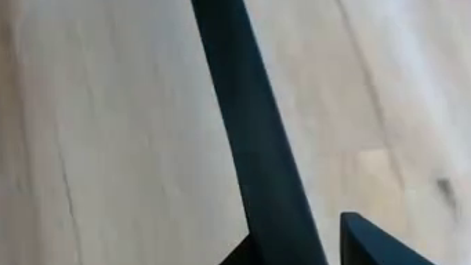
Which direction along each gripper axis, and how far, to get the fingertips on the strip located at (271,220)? 0.4 inches to the left, 0.8 inches up, 1.2 inches back.
